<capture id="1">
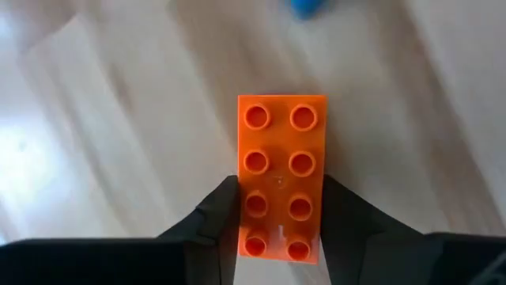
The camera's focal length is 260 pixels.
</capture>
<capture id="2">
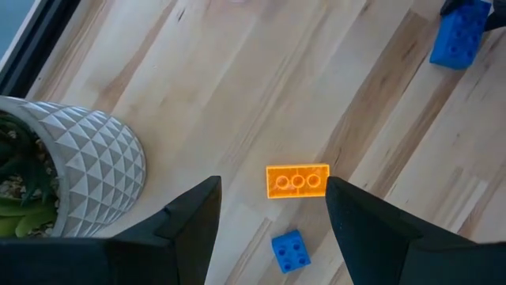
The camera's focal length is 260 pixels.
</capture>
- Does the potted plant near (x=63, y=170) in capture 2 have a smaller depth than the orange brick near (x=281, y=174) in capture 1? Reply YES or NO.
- NO
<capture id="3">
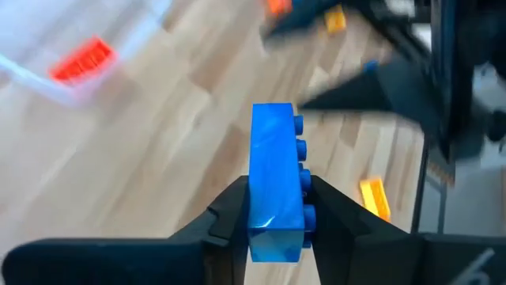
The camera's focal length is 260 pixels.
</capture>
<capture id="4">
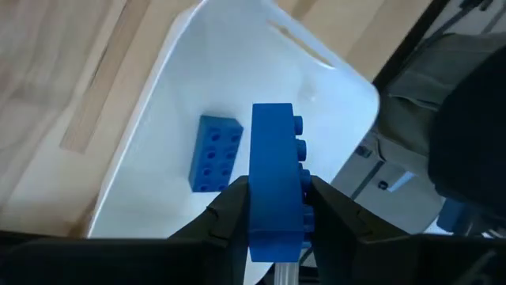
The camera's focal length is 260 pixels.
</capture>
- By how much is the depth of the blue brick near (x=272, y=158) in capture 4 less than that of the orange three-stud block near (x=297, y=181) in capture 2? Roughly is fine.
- 160 mm
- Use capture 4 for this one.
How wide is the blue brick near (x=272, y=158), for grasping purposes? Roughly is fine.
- 23 mm
